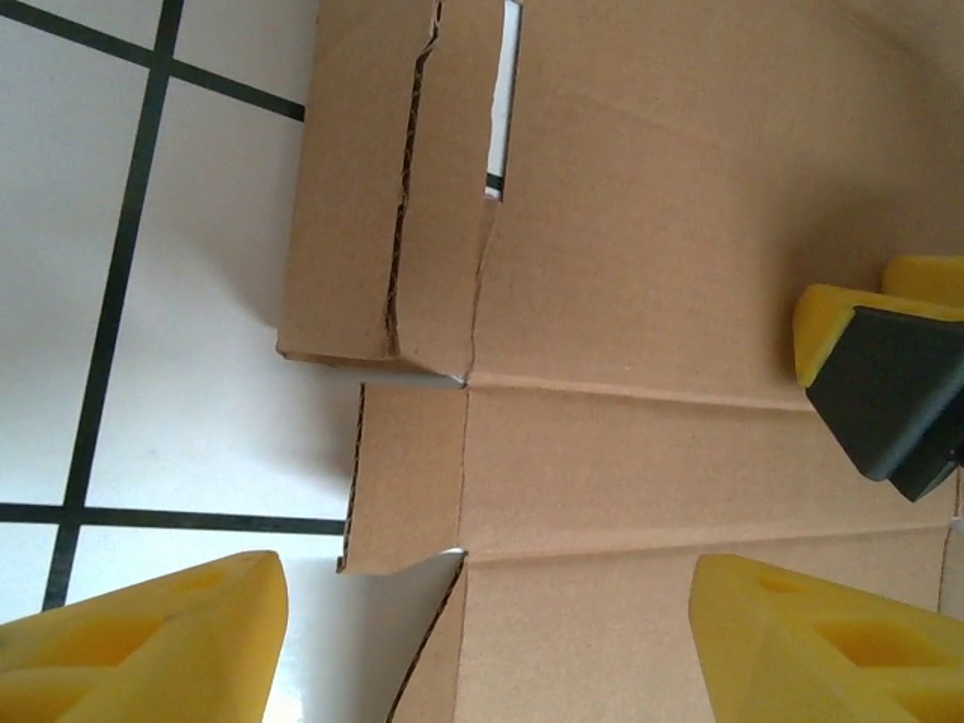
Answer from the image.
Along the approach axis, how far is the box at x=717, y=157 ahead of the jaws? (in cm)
15 cm
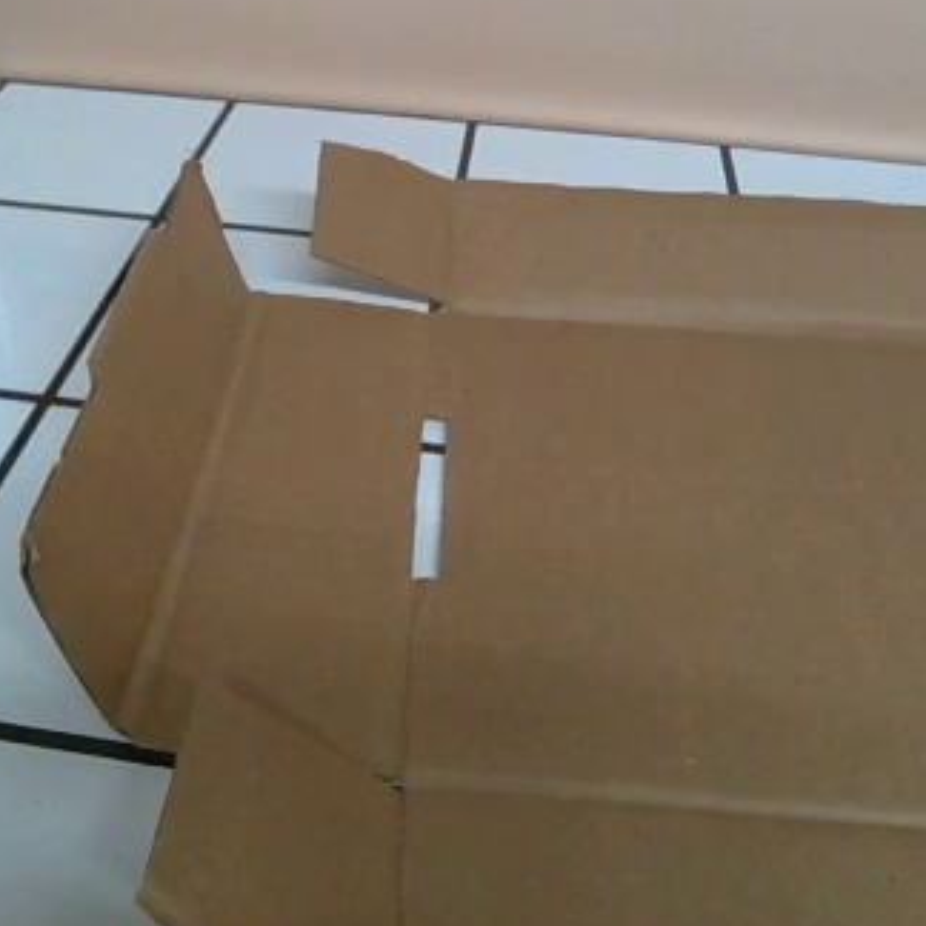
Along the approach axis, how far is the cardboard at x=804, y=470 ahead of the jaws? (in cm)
18 cm
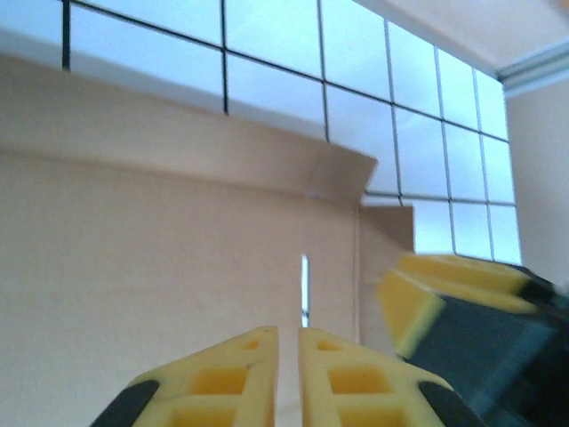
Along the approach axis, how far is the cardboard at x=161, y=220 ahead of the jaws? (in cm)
13 cm
